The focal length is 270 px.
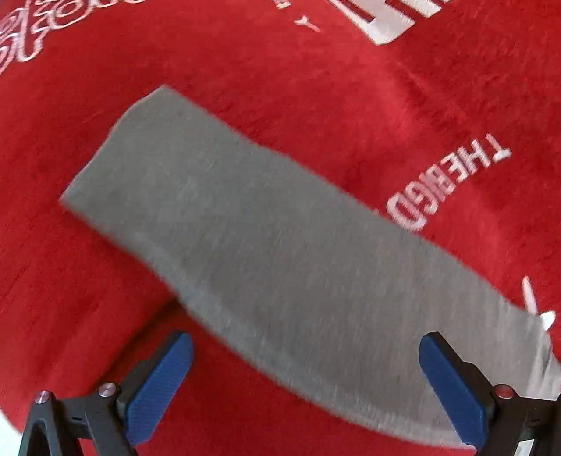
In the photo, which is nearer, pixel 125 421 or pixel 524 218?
pixel 125 421

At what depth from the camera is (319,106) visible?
17.5cm

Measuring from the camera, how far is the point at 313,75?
0.184m

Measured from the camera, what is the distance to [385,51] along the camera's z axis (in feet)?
0.846

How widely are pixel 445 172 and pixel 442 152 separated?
27 mm

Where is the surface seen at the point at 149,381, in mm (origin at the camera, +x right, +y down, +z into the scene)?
(-44, 48, 69)

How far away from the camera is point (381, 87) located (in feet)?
0.721

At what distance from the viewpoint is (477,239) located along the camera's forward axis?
20.3cm

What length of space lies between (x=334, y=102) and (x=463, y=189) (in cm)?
15.4

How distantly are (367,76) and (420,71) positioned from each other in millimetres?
99

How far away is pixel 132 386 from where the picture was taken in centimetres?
6.4

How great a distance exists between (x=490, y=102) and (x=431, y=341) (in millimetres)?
291

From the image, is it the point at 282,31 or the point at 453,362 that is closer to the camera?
the point at 453,362

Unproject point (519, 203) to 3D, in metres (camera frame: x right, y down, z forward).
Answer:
(0.271, -0.036, 0.217)

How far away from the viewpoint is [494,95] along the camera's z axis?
206 mm

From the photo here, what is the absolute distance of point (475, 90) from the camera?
0.713 ft

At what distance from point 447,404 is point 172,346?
10.5cm

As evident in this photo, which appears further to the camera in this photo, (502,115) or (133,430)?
(502,115)

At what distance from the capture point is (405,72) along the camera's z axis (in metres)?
0.252

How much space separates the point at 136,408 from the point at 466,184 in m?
0.304

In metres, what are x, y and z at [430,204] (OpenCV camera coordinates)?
(0.118, -0.021, 0.190)
